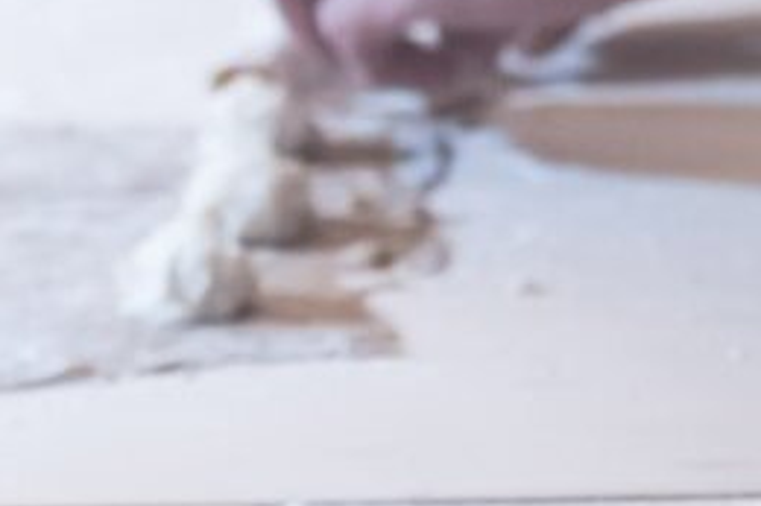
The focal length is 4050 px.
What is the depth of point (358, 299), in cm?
90.3
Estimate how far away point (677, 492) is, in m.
0.819
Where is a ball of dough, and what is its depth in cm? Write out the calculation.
Pixel: (185, 276)
Edges: (118, 285), (250, 264)
Apparent size = √((250 - 118)² + (285 - 264)²) = 134 px
Real size ≈ 2.9 cm
Depth = focal length · real size / apparent size = 4050 · 2.9 / 134 = 87.6 cm
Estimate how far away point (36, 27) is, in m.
1.057
